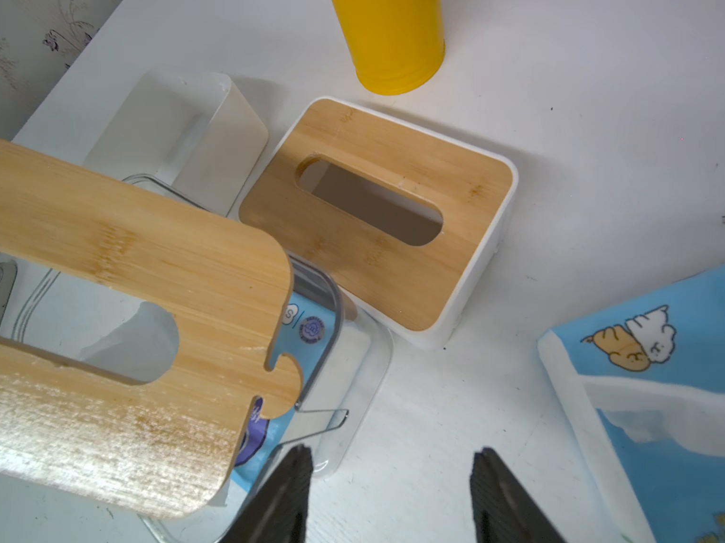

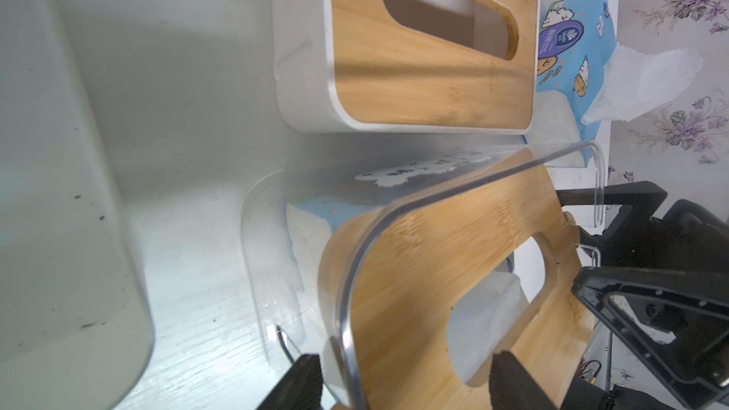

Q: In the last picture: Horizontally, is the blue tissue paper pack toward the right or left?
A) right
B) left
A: A
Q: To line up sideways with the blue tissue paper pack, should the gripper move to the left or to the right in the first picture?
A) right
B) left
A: A
